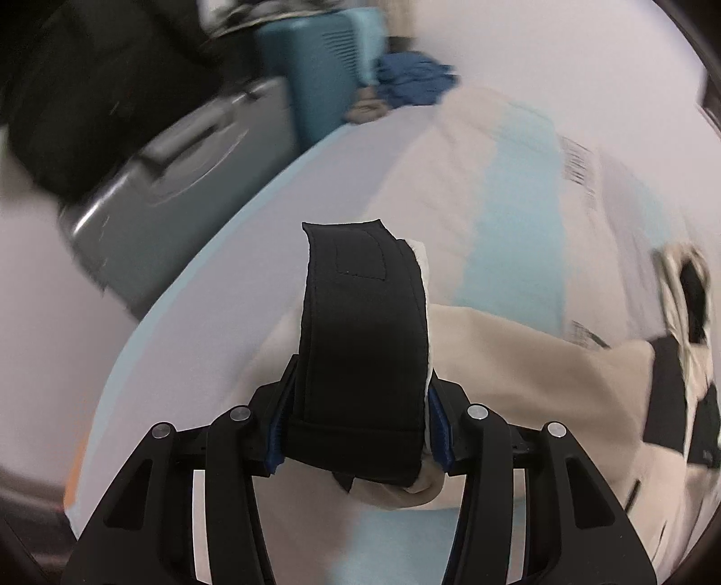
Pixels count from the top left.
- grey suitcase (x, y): [180, 180]
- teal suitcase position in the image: [316, 68]
